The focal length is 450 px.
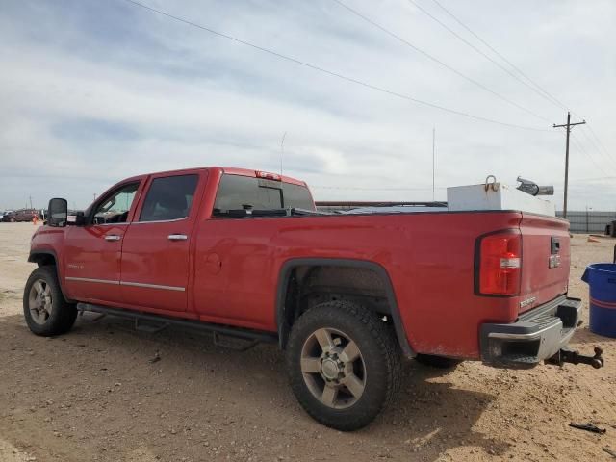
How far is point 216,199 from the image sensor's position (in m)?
4.25

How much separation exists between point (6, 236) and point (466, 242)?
26.5 metres

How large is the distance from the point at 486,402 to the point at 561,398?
24.9 inches

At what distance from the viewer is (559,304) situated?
11.5 ft

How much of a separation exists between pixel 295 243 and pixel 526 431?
2.12 meters

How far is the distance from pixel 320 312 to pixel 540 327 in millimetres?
1410

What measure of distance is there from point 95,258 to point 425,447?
3878mm

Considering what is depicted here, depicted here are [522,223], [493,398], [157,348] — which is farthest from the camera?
[157,348]

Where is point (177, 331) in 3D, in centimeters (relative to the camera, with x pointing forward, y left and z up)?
(571, 165, -127)

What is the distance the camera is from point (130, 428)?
3.23 m

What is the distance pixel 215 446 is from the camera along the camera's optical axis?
3.02m

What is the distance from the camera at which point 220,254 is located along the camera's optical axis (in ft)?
12.6

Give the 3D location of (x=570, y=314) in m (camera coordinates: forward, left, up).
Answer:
(3.48, -2.02, -0.64)

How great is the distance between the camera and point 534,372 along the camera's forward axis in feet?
14.3

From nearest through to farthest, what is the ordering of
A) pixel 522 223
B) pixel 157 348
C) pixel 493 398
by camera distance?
1. pixel 522 223
2. pixel 493 398
3. pixel 157 348

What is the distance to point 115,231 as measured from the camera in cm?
481

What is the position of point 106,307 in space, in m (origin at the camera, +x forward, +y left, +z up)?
(5.04, 2.25, -0.85)

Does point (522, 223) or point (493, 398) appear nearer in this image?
point (522, 223)

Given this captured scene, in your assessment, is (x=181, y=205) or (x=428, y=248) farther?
(x=181, y=205)

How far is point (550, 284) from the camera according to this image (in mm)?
3307

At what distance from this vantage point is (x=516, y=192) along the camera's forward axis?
2.98 meters

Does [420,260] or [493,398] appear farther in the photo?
[493,398]

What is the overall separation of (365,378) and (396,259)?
841 millimetres
